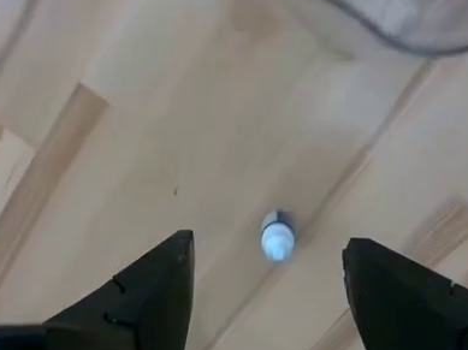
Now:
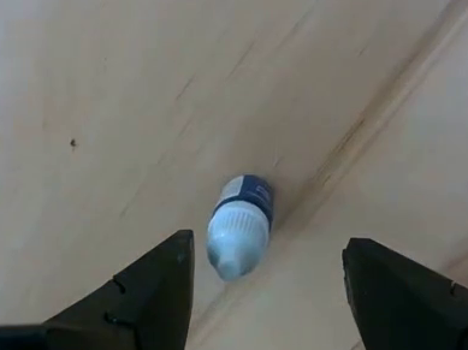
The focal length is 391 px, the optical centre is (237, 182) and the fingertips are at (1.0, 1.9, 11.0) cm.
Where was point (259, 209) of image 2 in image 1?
[288, 227]
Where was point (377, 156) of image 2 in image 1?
[350, 200]
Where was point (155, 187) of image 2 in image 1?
[223, 216]
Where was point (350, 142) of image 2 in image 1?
[336, 192]
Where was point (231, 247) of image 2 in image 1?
[279, 243]
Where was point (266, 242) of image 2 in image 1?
[293, 244]
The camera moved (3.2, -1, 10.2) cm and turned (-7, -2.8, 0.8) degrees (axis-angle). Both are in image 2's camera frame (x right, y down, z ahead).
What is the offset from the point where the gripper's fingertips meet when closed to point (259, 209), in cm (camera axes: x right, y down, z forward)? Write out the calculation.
In image 1: (288, 227)
Lens distortion: small
Corrected for the turn = (288, 227) rotated by (7, 2.8, -0.8) degrees = (307, 178)
Shift in x = 307 - 259 = 48 px
Pixels from centre = 307 - 237 = 70 px
Depth = (focal length * move right - pixels from centre * move ahead) / shift = (391 * 3.2 - 70 * 10.2) / 48 = (1251.2 - 714) / 48 = 537.2 / 48 = 11.2 cm
Right of the camera = (x - centre x) * depth / focal length = (259 - 237) * 11.2 / 391 = 0.6 cm
Down from the camera = (y - centre y) * depth / focal length = (209 - 182) * 11.2 / 391 = 0.8 cm
From the fingertips = (right, down, depth) - fingertips = (0.6, 0.8, 11.2) - (1.0, 1.9, 11.0) = (-0.4, -1.1, 0.2) cm
Between the fingers? maybe
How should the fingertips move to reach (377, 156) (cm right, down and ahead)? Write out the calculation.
In image 1: (350, 200)
Lens distortion: small
Corrected for the turn = (350, 200) rotated by (7, 2.8, -0.8) degrees = (371, 150)
Shift in x = 371 - 377 = -6 px, too small to triangulate
Depth: about 12.7 cm
Right of the camera = (x - centre x) * depth / focal length = (377 - 237) * 12.7 / 391 = 4.5 cm
Down from the camera = (y - centre y) * depth / focal length = (156 - 182) * 12.7 / 391 = -0.8 cm
From the fingertips = (right, down, depth) - fingertips = (4.5, -0.8, 12.7) - (1.0, 1.9, 11.0) = (3.5, -2.7, 1.7) cm
Between the fingers? no
